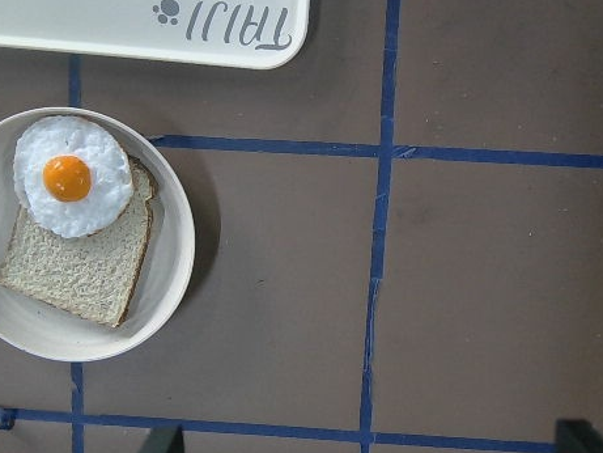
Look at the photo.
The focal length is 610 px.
Work out how far the point at 489,136 is from the camera's viewpoint. Answer in millimetres.
It's about 463 mm away.

Please give distance of the point at 377,360 from the point at 510,64. Answer in millimetres.
roughly 255 mm

Less than 320 mm from the camera: is that where the point at 480,401 is?
no

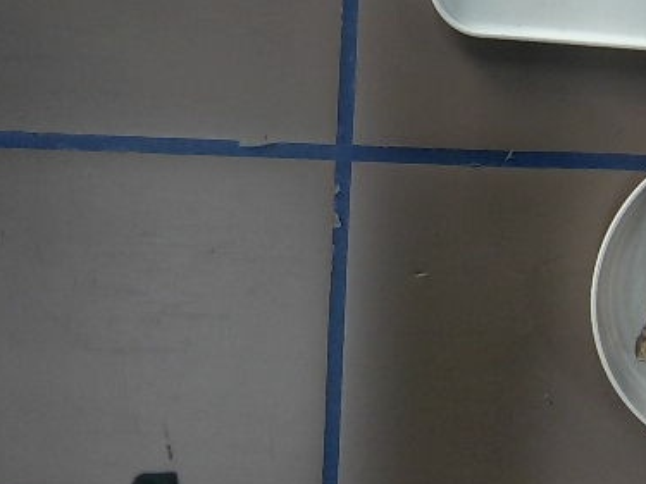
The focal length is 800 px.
Work out how far the point at 576,479 is from the camera's viewpoint. Answer in millimetres.
It's about 508 mm away.

Please give distance of the point at 636,378 from the point at 579,321. Answer in millimetres.
roughly 47 mm

Less than 1000 mm from the camera: is that where the point at 47,154 is?
yes

